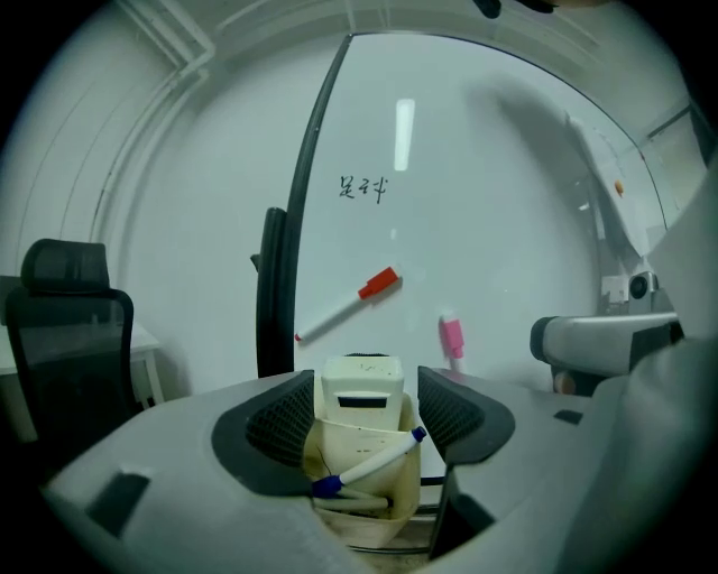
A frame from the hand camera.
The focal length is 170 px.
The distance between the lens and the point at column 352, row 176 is 15.1 cm.
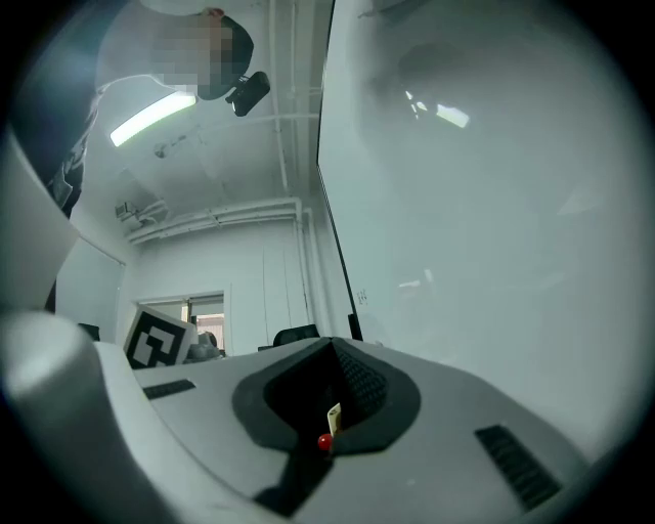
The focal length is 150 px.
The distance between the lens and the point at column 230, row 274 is 196.2 cm.
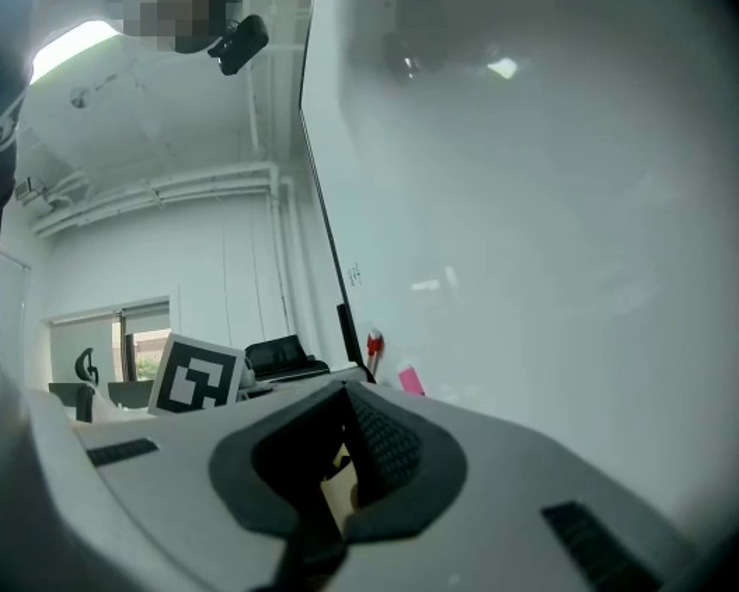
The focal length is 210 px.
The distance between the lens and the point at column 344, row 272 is 32.8 cm.
